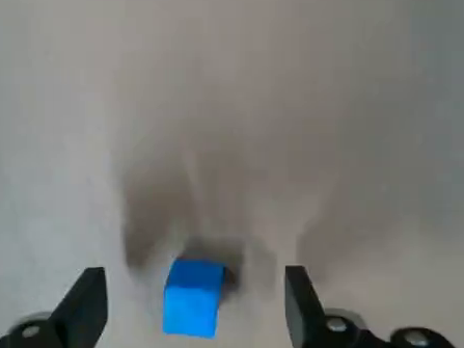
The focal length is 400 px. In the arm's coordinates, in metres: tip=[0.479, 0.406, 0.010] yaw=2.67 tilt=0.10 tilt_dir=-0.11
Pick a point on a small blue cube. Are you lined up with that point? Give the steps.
Small blue cube: at (193, 298)
Where the gripper would land: (198, 276)
Error right in the image ~ 0.001 m
Error up in the image ~ 0.002 m
Image right, in the arm's axes = (cos(yaw), sin(yaw)) = (cos(2.67), sin(2.67)) = (-0.891, 0.454)
Image up, in the arm's axes = (-sin(yaw), cos(yaw)) = (-0.454, -0.891)
Move = error right * image right + error up * image up = 0.001 * (-0.891, 0.454) + 0.002 * (-0.454, -0.891) = (-0.002, -0.001) m
Target = tip + move = (0.479, 0.406) + (-0.002, -0.001) = (0.477, 0.405) m
Length of the move = sqrt((-0.002)**2 + (-0.001)**2) = 0.002 m
Lined up (within 0.02 m)? 0.002 < 0.02, so yes
